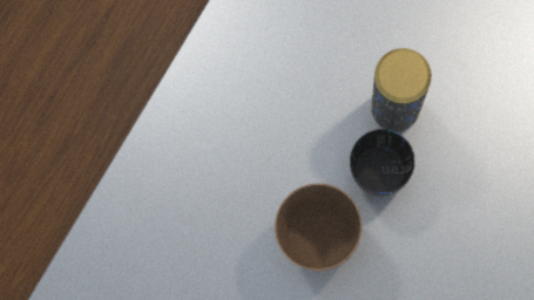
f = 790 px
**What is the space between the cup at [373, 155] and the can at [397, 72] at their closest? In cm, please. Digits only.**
1.1

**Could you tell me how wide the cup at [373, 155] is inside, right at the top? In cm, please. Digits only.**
6.3

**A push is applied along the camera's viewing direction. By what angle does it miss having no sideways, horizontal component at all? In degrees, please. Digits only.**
12

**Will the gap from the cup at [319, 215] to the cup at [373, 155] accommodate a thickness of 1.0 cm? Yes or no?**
yes

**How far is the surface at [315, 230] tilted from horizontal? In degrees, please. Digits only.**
0

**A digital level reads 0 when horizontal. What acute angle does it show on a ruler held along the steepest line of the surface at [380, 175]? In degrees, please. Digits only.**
0

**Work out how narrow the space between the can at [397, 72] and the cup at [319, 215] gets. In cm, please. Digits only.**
8.9

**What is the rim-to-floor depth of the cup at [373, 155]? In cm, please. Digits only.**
5.8

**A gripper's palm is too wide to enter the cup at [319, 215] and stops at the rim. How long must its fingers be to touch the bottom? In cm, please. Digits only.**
7.8

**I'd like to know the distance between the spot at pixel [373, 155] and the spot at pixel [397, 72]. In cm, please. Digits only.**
14.4

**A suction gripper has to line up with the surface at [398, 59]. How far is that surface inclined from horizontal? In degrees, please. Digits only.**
1

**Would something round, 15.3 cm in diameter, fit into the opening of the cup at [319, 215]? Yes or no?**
no

